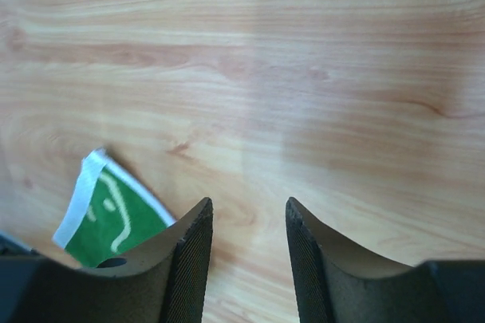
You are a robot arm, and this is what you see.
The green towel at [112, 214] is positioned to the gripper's left.
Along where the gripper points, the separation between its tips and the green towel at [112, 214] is 6.2 cm.
